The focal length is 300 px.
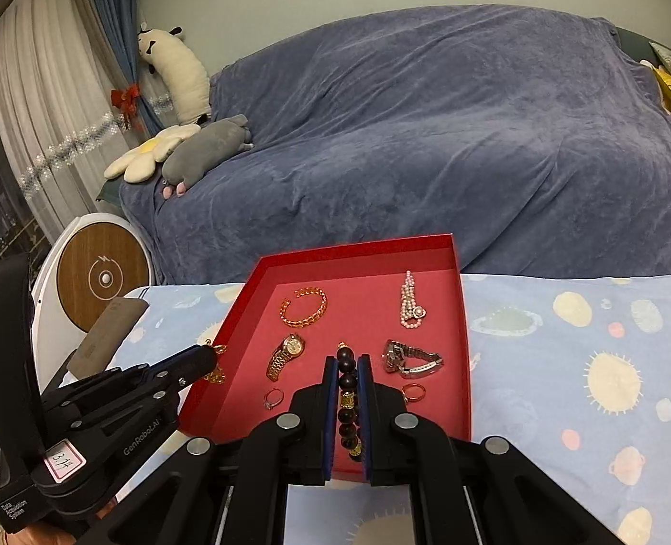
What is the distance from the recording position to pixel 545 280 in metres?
0.27

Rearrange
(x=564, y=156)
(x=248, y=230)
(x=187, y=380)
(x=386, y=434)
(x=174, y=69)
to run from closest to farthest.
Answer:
(x=386, y=434) → (x=187, y=380) → (x=564, y=156) → (x=248, y=230) → (x=174, y=69)

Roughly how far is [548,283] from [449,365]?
15.3cm

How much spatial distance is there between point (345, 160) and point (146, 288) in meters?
0.58

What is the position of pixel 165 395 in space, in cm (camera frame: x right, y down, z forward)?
(-8.2, 5.7, 11.5)

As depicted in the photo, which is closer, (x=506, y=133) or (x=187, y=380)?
(x=187, y=380)

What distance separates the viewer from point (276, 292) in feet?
1.27

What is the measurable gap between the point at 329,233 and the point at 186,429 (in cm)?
65.4

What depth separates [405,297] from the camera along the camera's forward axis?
0.970 ft

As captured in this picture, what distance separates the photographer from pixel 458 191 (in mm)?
632

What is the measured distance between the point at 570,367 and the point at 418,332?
0.15 metres

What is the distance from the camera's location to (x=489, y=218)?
24.69 inches

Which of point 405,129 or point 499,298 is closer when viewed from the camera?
point 499,298

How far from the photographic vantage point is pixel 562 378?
0.18 m

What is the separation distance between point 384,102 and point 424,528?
1.09 meters

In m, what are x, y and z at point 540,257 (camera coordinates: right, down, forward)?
(0.507, -0.043, 0.604)

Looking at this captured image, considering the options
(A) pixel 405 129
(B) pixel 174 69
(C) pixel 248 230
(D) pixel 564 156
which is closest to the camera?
(D) pixel 564 156

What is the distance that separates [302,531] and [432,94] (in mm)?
1112

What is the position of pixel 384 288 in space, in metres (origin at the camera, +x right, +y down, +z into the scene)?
(0.056, 0.019, 0.333)

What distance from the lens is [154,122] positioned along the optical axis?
1316 millimetres

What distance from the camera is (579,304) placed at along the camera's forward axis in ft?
0.75

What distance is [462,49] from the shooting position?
0.76 metres

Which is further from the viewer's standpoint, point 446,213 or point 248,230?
point 248,230
